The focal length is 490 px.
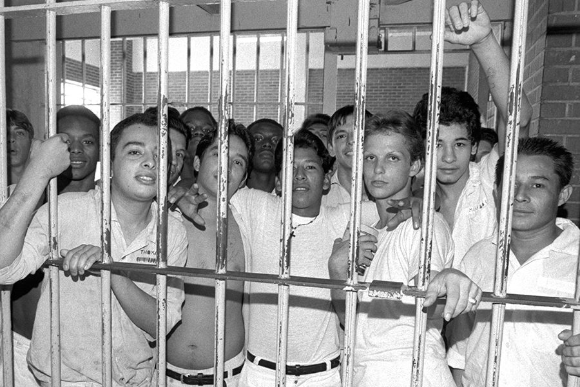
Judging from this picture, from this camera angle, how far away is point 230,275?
1.19 metres

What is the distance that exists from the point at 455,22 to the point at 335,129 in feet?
4.18

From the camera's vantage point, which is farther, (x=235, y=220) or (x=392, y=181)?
(x=235, y=220)

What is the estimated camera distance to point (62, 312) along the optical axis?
5.11 ft

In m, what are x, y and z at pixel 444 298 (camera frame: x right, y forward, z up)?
(0.36, 1.13, -0.24)

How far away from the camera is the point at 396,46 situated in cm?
1033

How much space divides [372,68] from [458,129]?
10060 millimetres

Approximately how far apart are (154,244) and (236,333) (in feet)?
1.61

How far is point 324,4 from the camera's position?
178 inches

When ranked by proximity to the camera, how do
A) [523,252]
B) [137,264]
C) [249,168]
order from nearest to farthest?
[137,264] → [523,252] → [249,168]

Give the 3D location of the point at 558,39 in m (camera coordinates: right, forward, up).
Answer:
(1.44, 2.63, 0.83)

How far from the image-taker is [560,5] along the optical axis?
261 cm

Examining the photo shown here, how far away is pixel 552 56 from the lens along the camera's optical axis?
266cm

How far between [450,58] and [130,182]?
33.7 ft

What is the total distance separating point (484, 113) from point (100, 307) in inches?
220

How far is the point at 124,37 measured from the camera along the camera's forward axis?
5023 millimetres

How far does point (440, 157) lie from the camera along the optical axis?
186 centimetres

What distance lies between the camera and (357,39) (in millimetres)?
1069

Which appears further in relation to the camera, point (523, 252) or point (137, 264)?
point (523, 252)

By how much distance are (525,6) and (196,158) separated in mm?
1453

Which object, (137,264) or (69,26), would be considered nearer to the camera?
(137,264)

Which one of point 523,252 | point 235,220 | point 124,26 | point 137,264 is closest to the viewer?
point 137,264

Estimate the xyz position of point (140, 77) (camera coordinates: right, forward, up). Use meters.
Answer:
(-3.57, 11.76, 2.78)
